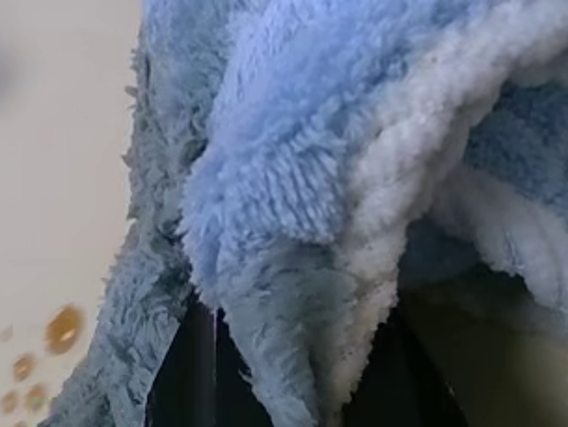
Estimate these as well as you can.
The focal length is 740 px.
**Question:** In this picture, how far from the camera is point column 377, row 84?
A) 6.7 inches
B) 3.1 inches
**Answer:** B)

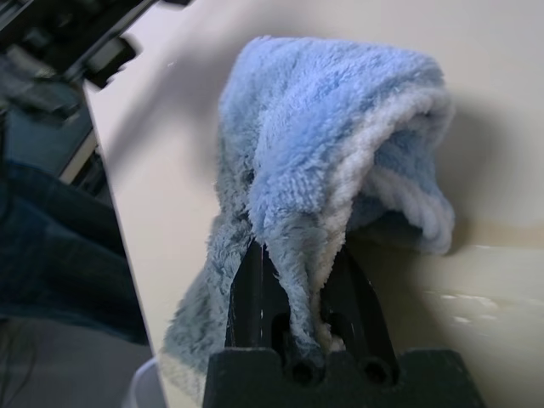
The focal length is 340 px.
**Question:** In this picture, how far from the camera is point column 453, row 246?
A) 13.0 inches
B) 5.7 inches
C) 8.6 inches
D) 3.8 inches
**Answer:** D)

